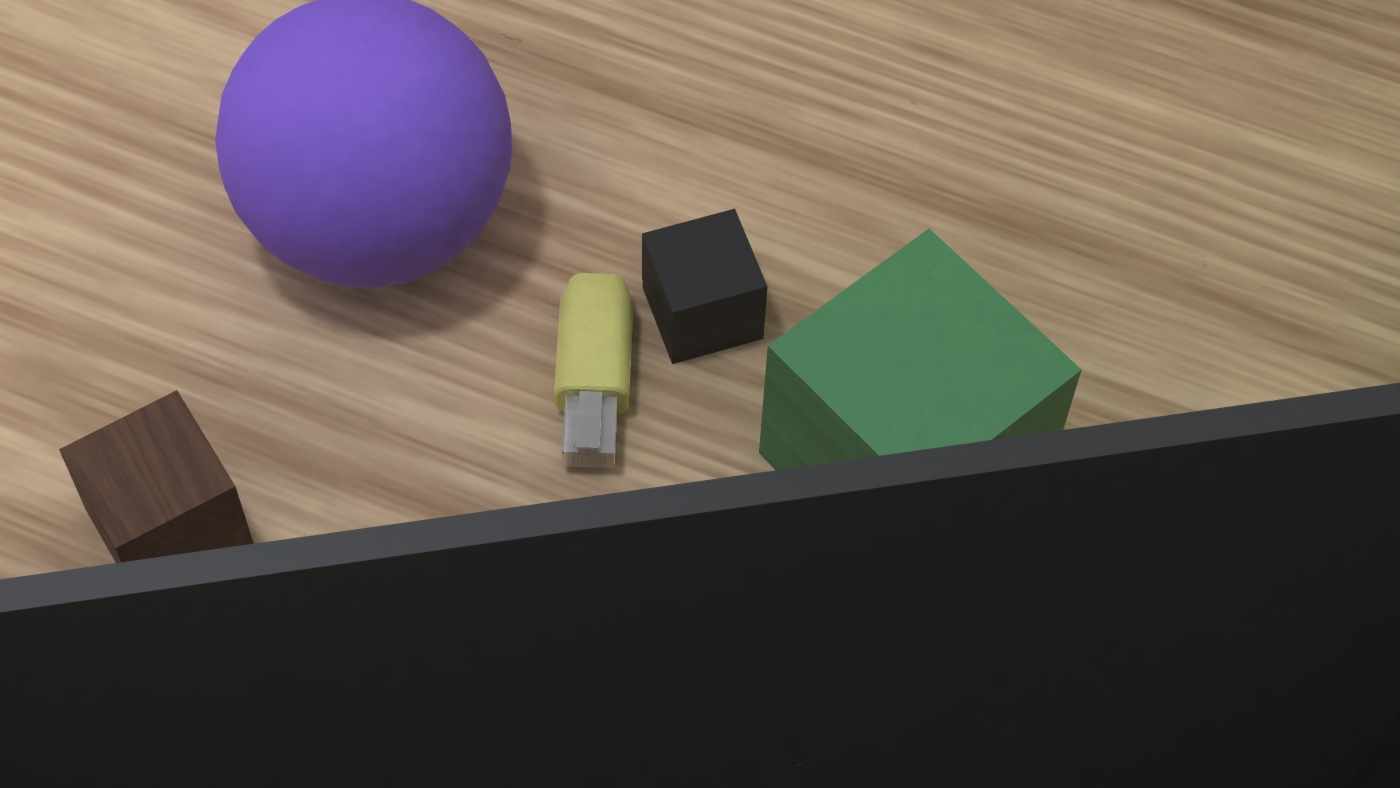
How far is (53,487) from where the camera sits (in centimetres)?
52.9

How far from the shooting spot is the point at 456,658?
36.6 cm

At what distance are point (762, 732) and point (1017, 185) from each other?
20.7 cm

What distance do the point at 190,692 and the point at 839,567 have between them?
0.101m

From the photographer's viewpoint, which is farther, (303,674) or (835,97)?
(835,97)

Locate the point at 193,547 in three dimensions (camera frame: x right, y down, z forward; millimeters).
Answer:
(-109, 33, 508)

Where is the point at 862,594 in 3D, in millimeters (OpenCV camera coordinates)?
(25, 31, 371)

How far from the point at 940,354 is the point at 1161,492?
0.467 ft

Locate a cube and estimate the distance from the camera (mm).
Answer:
(910,366), 495 mm

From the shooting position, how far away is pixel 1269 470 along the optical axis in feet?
1.171

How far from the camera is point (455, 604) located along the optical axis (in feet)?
1.146

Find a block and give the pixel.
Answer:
[156,485]

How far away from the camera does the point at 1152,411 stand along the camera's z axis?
54.4 centimetres

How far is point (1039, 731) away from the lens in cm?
43.6

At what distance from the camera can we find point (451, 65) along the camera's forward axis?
517 mm

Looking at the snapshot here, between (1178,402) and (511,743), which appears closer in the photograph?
(511,743)

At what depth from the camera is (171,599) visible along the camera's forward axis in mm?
333

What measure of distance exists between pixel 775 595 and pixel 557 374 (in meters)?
0.178

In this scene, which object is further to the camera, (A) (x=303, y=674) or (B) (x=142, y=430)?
(B) (x=142, y=430)
